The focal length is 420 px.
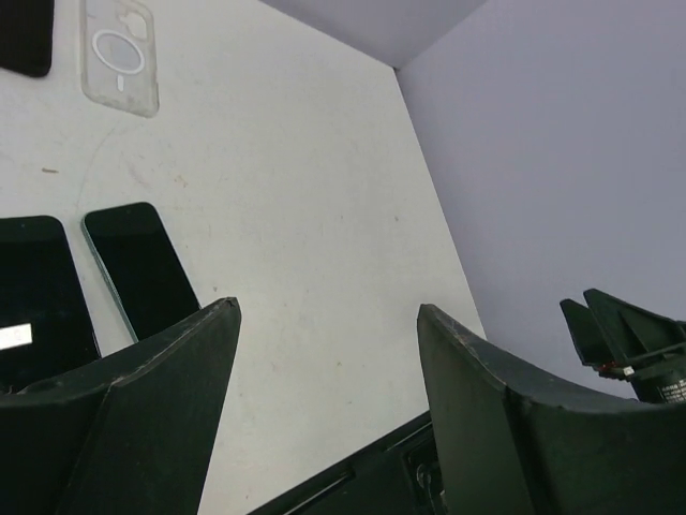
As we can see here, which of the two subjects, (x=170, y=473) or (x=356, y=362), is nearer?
(x=170, y=473)

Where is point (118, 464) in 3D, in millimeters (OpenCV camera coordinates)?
(-39, 35, 72)

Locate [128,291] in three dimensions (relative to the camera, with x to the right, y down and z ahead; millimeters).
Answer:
(-194, 26, 382)

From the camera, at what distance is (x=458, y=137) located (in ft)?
3.010

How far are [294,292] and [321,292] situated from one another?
0.046 metres

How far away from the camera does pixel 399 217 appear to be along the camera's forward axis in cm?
76.4

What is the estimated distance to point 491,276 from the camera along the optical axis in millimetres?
879

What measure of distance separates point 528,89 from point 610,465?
2.992ft

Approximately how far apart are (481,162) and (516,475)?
0.895m

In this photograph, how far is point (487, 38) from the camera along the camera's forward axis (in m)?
0.867

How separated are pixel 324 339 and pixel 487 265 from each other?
1.597 ft

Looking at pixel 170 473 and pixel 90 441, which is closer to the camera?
pixel 90 441

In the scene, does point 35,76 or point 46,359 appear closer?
point 46,359

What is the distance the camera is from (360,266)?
63.7cm

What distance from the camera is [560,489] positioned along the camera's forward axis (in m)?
0.058

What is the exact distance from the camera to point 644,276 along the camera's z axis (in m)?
0.706

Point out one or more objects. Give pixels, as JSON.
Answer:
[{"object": "empty clear case", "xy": [121, 56]}]

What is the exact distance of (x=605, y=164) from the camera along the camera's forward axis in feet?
2.414
